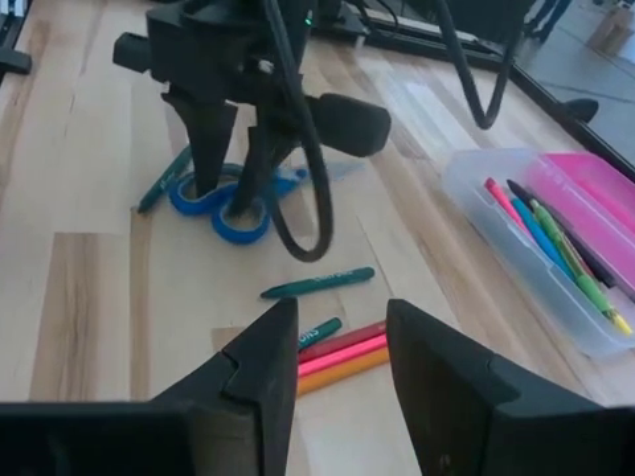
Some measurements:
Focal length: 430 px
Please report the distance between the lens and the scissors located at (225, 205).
30.5cm

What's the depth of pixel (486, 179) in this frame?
45.3cm

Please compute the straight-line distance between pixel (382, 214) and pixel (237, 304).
16.6cm

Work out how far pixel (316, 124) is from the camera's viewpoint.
26.1cm

